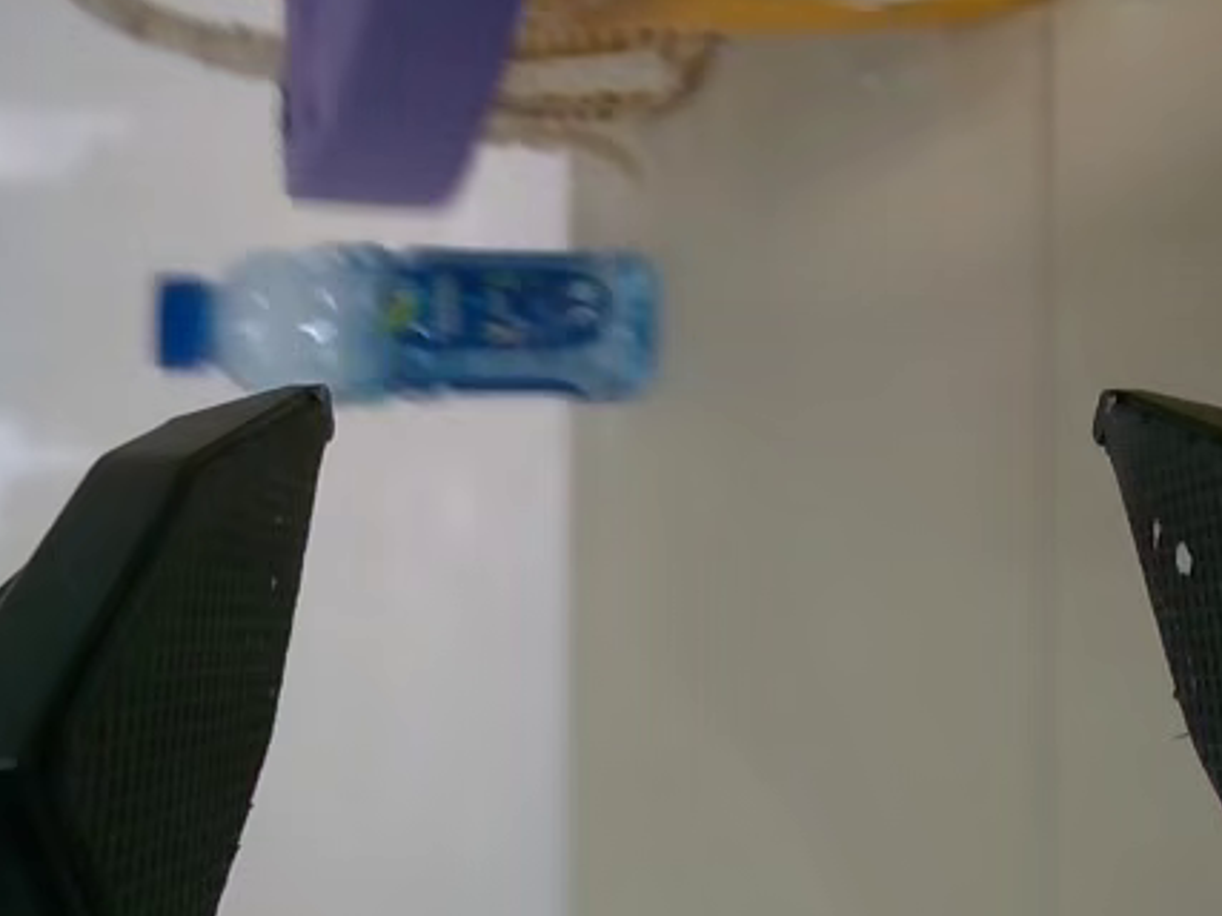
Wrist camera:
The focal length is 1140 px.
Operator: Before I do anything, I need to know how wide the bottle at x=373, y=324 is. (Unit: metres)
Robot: 0.060 metres or so.
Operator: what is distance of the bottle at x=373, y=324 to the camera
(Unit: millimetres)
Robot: 466 millimetres from the camera.
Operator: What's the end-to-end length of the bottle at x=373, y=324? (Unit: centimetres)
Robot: 20.4 centimetres, roughly.
